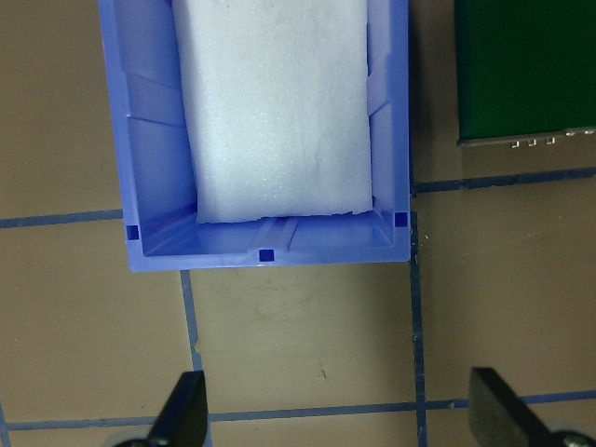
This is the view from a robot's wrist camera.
Operator: Does the end effector have to travel left to line up with the white foam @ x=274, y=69?
Robot: Yep.
Operator: To line the tool tip up with the white foam, do you move up or down in the image?
Robot: Up.
Operator: How far ahead of your fingertips is the white foam, counting only the way the gripper faces? I need it in cm. Roughly is fine.
Robot: ~25 centimetres.
